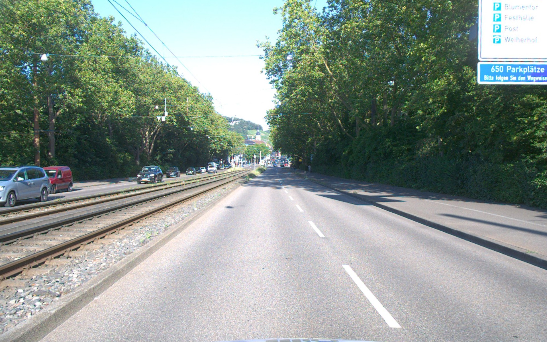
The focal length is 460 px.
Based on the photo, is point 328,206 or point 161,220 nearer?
point 161,220

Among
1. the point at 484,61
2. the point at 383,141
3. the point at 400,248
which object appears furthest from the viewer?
the point at 383,141

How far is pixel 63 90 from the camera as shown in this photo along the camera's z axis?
34.3 m

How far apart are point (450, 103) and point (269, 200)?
31.4ft

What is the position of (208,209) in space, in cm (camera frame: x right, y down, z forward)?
(-241, 137, 1599)

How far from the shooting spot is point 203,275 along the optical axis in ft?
21.7

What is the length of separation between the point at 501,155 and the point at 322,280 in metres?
14.3

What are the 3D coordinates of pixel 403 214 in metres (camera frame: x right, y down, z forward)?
(4.19, 1.47, 15.40)

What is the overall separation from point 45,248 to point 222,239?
131 inches

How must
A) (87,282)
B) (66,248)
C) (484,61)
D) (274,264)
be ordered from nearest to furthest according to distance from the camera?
1. (87,282)
2. (274,264)
3. (66,248)
4. (484,61)

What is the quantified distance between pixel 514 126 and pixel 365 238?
8.14 metres

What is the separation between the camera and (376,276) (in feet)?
21.6

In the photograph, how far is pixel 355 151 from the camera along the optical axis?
46.1m

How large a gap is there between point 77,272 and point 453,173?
1895cm

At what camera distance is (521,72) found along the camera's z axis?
11246 mm

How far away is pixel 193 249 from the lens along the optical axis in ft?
27.6

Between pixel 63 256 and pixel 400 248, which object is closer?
pixel 63 256

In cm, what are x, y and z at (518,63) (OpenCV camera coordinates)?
(587, -244, 1123)

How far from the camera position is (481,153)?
1881 cm

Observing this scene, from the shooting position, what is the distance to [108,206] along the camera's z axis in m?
15.9

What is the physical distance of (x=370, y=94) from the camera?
122 ft

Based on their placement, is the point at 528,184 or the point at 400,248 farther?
the point at 528,184

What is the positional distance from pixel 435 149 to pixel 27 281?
2546cm
